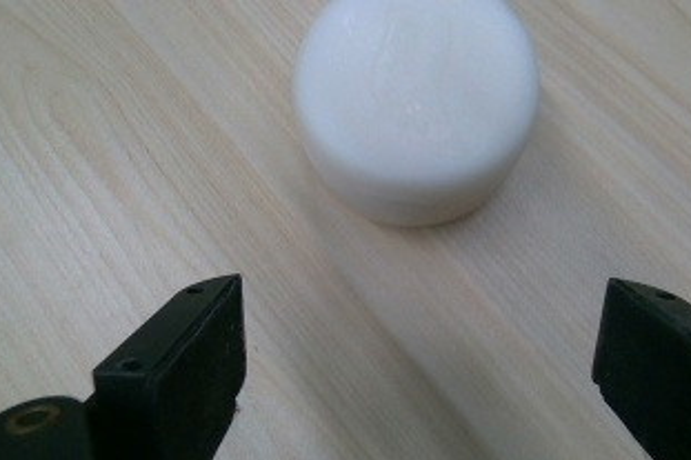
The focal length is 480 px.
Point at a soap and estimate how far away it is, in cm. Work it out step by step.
Pixel: (414, 105)
Edge pixels: (296, 113), (534, 113)
Size in the image = 534 - 296 = 238 px
Actual size ≈ 5.9 cm
Distance = focal length * actual size / size in the image = 480 * 5.9 / 238 = 11.9 cm
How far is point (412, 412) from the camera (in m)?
0.140
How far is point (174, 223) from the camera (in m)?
0.151
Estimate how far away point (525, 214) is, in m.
0.150
